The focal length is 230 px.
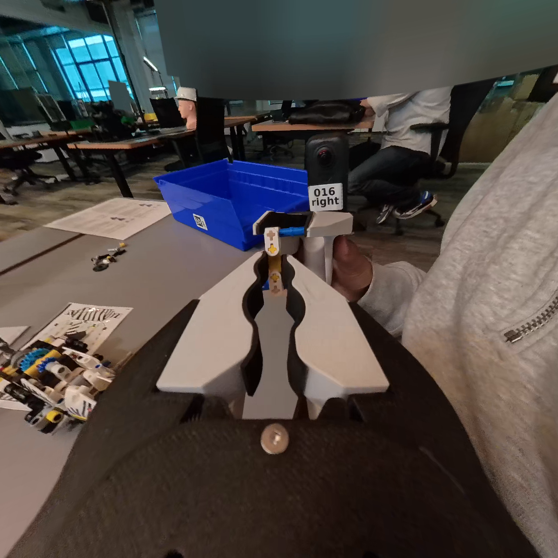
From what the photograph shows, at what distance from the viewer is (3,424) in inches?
8.78

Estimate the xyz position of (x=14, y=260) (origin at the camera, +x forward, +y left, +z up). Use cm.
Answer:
(47.3, 53.4, 3.7)

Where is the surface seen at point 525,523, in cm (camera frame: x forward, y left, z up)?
(8.5, -8.9, -8.8)

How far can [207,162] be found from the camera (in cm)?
222.5

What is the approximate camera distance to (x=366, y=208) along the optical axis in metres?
2.297

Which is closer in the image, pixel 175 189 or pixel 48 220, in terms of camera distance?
pixel 175 189

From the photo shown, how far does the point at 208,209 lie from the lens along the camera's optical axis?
17.44 inches

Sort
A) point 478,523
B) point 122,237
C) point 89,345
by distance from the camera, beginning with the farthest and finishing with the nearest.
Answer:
point 122,237
point 89,345
point 478,523

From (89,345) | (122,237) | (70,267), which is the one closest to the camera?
(89,345)

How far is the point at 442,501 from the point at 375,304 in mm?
253

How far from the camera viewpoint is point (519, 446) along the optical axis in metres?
0.094

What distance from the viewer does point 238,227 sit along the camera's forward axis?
40.8 cm

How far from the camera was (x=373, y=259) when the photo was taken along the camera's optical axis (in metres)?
1.644

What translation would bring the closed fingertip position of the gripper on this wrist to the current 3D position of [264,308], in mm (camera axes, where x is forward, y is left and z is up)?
(175, 20, -55)

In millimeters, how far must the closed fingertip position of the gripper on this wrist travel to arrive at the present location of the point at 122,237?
519

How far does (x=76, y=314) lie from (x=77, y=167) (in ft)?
18.436

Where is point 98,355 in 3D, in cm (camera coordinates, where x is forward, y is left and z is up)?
(25.7, 19.8, -8.4)

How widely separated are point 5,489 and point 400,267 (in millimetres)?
443

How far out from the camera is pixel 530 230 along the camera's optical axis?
14.1cm

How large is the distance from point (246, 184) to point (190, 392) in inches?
25.31

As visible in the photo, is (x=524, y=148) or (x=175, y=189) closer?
(x=524, y=148)

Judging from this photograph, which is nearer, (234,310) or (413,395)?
(413,395)

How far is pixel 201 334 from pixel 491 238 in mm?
216

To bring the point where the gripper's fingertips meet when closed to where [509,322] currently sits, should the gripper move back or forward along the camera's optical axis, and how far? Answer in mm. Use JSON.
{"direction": "back", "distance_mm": 30}

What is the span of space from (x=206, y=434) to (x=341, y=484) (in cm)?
2.9

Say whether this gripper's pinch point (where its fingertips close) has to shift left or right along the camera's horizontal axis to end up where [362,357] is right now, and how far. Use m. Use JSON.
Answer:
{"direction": "right", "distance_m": 0.026}

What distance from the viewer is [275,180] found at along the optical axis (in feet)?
1.852
